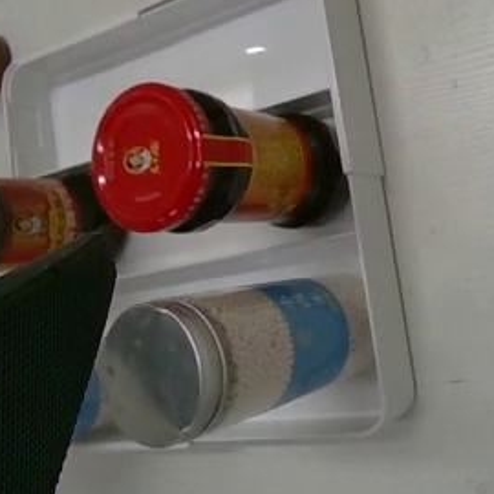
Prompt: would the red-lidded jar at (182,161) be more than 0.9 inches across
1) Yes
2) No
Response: 1) Yes

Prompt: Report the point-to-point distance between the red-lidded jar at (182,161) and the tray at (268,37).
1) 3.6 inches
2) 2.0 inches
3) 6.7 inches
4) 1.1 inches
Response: 3) 6.7 inches

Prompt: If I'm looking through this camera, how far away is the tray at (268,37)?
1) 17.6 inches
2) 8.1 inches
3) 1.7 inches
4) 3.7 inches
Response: 1) 17.6 inches

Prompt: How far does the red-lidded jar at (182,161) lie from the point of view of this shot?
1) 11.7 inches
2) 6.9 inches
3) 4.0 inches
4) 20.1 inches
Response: 1) 11.7 inches

